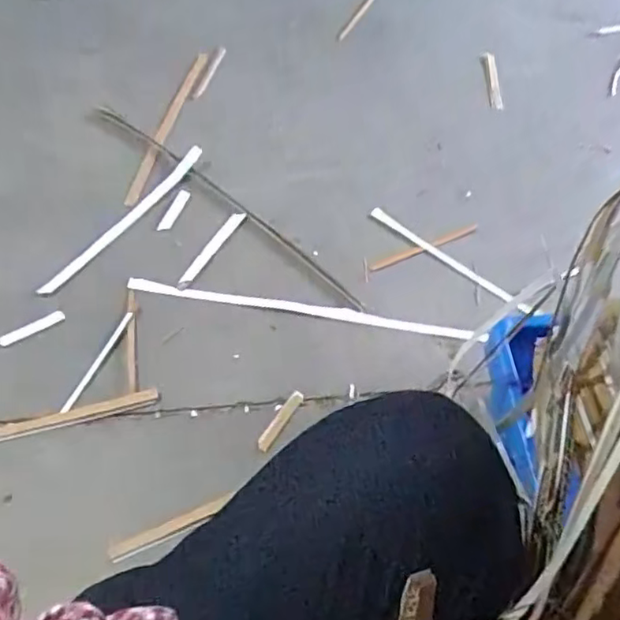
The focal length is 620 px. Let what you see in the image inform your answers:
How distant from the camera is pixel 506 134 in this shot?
1.022 metres

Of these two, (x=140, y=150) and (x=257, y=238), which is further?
(x=140, y=150)

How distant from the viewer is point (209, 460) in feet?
2.509

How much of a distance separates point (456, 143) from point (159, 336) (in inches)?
22.22

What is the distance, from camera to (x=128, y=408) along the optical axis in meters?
0.753

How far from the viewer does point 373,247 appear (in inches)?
47.40

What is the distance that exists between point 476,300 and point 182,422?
40.6 centimetres

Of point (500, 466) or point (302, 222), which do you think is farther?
point (302, 222)

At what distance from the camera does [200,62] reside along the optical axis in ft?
2.911

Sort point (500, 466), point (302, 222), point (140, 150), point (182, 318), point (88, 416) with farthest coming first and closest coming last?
1. point (302, 222)
2. point (140, 150)
3. point (182, 318)
4. point (88, 416)
5. point (500, 466)

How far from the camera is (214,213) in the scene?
0.911 meters

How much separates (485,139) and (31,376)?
31.17 inches

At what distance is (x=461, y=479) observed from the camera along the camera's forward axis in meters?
0.373

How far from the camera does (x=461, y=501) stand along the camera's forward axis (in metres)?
0.375

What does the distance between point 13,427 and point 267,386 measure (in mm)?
308

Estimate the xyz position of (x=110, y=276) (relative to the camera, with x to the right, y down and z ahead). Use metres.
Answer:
(-0.275, -0.046, 0.854)

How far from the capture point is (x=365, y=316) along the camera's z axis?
817mm

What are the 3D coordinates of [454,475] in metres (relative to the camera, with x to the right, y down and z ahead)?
(0.087, 0.099, 0.373)

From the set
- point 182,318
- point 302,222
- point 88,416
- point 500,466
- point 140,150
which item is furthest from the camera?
point 302,222

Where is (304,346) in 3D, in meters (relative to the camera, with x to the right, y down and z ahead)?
(-0.008, 0.048, 0.805)

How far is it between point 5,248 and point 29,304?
8.1cm

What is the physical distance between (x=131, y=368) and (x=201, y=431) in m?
0.130

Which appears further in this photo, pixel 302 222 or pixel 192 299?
pixel 302 222
